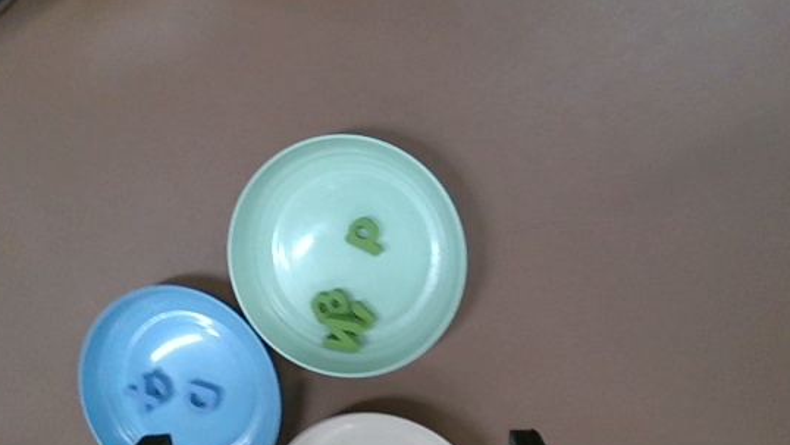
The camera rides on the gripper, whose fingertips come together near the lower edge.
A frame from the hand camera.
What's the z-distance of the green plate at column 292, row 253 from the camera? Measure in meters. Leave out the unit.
0.491
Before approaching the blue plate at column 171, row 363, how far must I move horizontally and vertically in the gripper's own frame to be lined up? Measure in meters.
left by 0.183, then down by 0.104
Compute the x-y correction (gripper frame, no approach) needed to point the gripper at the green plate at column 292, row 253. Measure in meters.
left by 0.063, then up by 0.004
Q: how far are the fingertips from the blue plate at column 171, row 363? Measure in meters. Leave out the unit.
0.414
